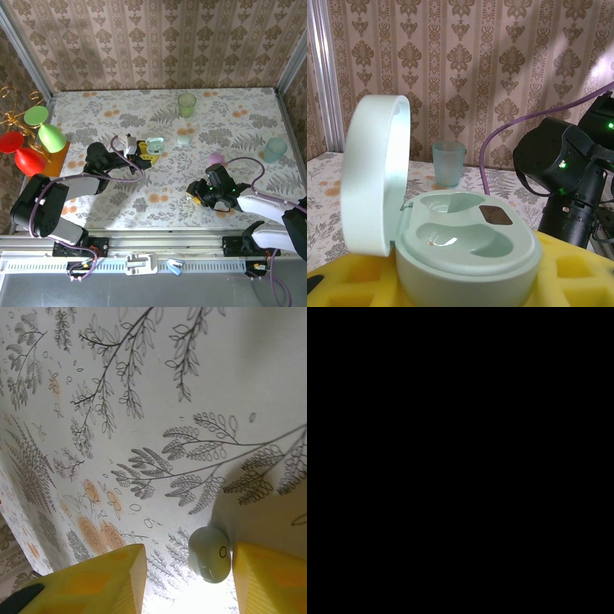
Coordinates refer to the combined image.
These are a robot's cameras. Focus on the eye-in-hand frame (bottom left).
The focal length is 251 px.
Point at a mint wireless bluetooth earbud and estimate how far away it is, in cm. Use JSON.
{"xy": [209, 554], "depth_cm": 9.0}
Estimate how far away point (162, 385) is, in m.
0.089
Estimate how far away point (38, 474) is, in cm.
23.8
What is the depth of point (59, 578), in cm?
6.7
